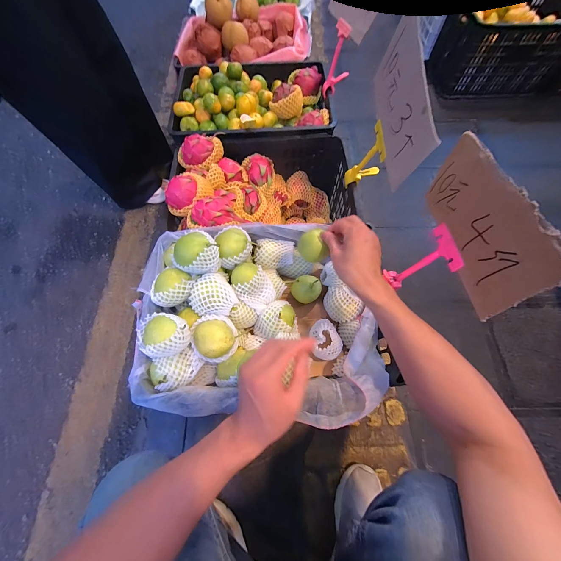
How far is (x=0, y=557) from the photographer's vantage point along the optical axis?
659mm

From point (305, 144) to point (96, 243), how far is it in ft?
3.17

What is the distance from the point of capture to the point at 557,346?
0.73m

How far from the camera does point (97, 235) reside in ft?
3.48

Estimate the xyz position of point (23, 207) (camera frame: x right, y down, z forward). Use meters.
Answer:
(-1.189, -0.336, 1.107)

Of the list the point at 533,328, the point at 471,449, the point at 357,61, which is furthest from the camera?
the point at 357,61

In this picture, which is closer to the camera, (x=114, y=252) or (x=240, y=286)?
(x=240, y=286)

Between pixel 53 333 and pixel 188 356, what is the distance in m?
0.81

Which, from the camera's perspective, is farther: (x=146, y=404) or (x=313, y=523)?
(x=313, y=523)

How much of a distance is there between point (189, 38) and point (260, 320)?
1138 mm

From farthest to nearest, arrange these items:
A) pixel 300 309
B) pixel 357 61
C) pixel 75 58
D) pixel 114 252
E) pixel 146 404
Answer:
pixel 357 61 → pixel 114 252 → pixel 75 58 → pixel 300 309 → pixel 146 404

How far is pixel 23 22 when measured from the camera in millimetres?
535

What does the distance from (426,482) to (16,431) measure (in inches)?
46.16

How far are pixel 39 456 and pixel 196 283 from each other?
83.4cm

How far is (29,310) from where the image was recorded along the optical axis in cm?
92.1

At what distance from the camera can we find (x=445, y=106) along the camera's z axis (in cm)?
114.4

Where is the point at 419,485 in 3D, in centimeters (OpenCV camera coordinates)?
(16.2, 23.9, 27.9)

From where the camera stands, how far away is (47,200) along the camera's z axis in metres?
1.13

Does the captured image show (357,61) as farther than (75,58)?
Yes

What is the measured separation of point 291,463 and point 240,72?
3.831 ft

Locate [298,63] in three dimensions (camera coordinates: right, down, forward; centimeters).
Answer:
(6.5, -76.1, 84.1)

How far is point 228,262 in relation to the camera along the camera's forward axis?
492 millimetres

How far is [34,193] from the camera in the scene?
1.15 meters
